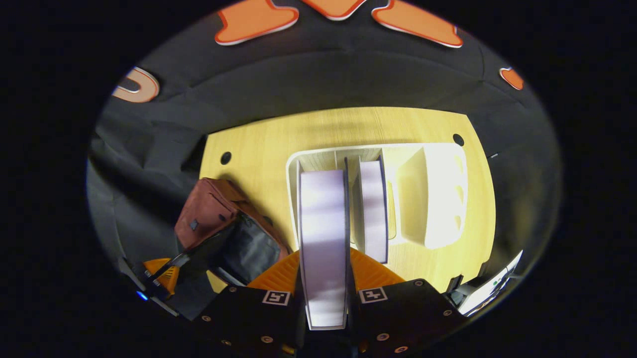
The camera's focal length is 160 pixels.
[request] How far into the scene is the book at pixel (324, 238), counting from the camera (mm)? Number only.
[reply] 116
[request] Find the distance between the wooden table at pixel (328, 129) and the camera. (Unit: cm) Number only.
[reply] 47
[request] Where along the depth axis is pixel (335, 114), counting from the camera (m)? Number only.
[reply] 0.48
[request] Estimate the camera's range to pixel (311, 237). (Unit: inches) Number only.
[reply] 5
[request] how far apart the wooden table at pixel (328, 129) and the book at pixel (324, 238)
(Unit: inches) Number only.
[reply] 17
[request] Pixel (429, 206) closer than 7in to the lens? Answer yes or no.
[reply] no
